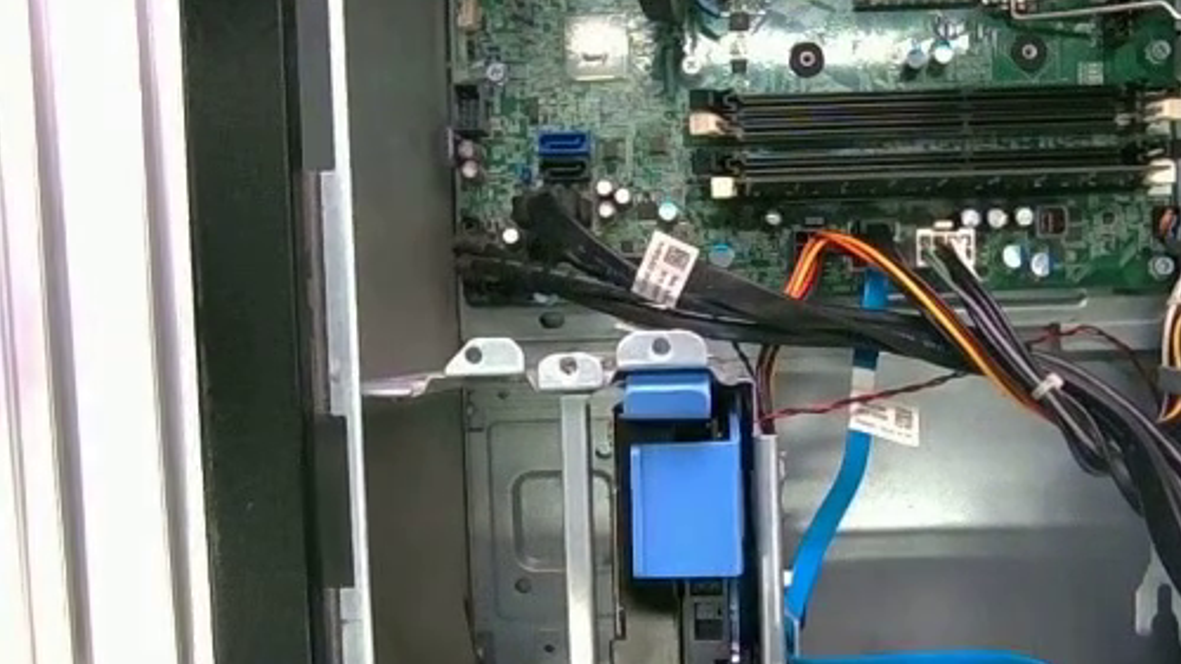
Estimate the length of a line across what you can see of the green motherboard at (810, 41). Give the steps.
Physical size ~ 24.6 cm
Edge pixels: (452, 41), (1175, 41)
Size in the image = 1175 - 452 = 723 px
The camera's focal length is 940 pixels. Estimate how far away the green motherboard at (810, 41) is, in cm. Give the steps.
Distance from the camera = focal length * physical size / size in the image = 940 * 24.6 / 723 = 32.0 cm
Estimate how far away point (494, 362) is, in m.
0.18
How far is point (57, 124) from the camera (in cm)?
34.3
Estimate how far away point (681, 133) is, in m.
0.32
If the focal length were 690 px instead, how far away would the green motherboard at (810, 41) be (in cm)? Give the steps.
Distance from the camera = focal length * physical size / size in the image = 690 * 24.6 / 723 = 23.5 cm
